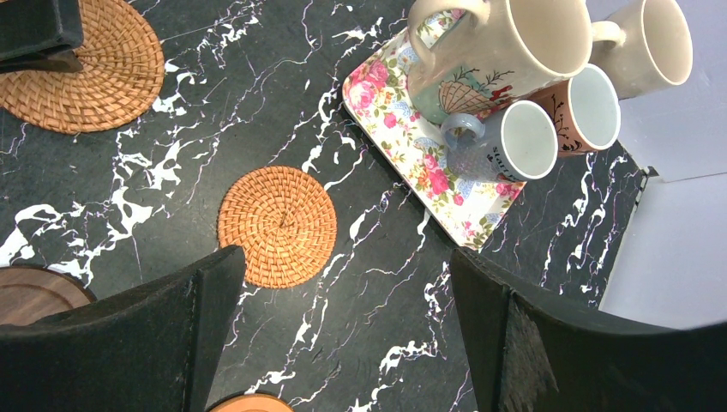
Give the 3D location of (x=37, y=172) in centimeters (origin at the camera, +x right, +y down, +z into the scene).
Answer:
(-21.0, -2.4, 23.6)

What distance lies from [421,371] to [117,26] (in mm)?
376

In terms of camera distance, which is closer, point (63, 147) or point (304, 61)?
point (63, 147)

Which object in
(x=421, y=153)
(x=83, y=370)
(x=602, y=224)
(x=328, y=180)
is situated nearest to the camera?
(x=83, y=370)

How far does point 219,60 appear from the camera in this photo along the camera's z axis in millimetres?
296

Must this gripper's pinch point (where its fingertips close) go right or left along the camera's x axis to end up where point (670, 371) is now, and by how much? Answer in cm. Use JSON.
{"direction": "right", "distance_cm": 4.8}

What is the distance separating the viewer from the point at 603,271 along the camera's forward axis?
49.7 cm

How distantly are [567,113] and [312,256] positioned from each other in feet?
0.84

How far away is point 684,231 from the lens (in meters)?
0.52

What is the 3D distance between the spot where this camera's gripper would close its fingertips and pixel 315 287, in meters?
0.17

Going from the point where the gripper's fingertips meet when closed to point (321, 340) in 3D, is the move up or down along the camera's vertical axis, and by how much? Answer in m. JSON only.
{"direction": "down", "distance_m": 0.092}

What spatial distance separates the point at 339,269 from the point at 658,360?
0.936 ft

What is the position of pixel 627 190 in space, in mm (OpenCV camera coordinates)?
(389, -29, 543)

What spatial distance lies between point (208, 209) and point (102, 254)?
0.242 ft

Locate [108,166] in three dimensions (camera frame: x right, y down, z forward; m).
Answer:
(-0.177, -0.030, 0.254)

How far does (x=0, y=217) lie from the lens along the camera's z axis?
0.23 metres

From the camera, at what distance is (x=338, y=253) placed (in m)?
0.33

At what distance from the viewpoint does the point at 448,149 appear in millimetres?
371

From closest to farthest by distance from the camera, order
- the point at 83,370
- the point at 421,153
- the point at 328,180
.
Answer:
the point at 83,370
the point at 328,180
the point at 421,153

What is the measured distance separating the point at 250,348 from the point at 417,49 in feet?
0.89

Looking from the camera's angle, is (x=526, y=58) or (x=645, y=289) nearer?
(x=526, y=58)

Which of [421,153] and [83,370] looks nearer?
[83,370]

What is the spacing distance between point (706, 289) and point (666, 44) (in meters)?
0.30

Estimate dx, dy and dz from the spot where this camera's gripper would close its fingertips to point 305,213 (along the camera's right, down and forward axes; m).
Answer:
(-0.041, -0.015, 0.163)

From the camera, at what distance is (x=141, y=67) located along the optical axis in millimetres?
265

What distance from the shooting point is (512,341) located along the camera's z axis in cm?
9.0

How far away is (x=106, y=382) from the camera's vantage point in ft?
0.23
